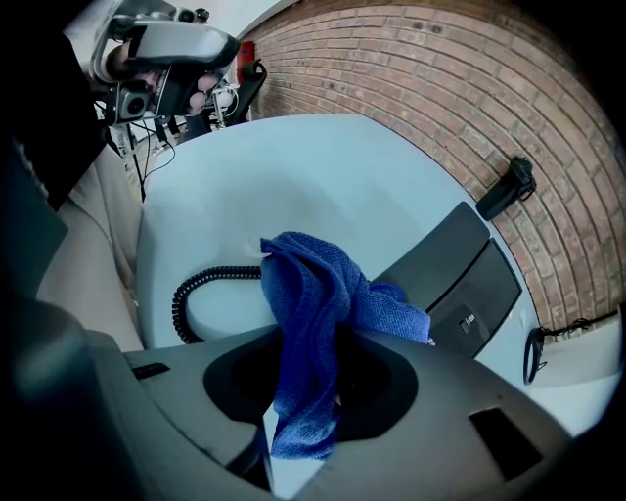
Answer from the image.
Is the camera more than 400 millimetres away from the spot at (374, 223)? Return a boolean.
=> False
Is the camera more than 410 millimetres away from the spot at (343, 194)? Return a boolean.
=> False
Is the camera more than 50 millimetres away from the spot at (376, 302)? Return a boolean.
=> True
